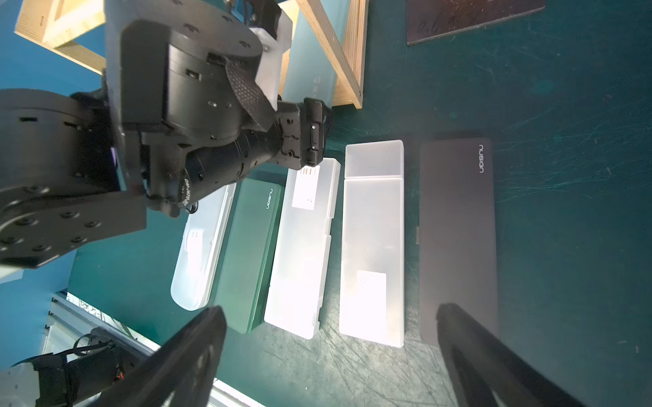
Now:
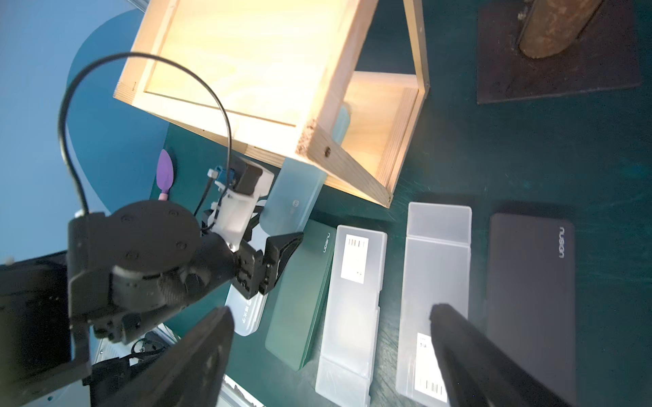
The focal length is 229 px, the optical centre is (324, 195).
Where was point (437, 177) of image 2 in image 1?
[374, 120]
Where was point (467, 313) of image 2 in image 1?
[403, 245]
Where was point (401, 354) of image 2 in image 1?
[343, 294]
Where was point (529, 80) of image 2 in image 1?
[451, 15]
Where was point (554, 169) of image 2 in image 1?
[476, 96]
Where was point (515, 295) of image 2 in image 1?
[444, 217]
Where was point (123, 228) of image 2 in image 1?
moved
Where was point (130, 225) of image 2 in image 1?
moved
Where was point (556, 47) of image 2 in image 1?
out of view
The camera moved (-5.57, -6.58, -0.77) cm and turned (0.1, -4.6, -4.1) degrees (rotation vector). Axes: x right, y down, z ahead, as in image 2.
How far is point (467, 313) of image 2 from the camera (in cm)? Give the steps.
Same point in image 1: (403, 245)
Lens distortion: small, but non-square pixels can throw off triangulation
Depth by eye: about 25.5 cm
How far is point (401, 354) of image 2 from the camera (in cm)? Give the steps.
Same point in image 1: (343, 294)
Lens distortion: small, but non-square pixels can throw off triangulation
Depth by eye: about 27.4 cm
